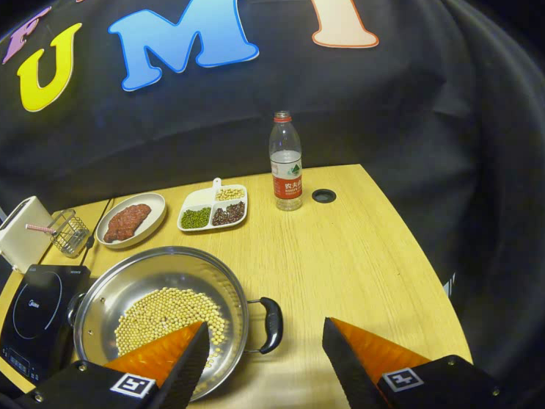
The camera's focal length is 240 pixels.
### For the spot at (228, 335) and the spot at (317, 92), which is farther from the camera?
The spot at (317, 92) is further away.

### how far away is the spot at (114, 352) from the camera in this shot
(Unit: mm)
226 millimetres from the camera.

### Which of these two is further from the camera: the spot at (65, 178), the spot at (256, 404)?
The spot at (65, 178) sits farther back.

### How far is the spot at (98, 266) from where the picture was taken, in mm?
Approximately 409 millimetres.

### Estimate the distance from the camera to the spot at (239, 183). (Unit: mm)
Close to 617 millimetres.

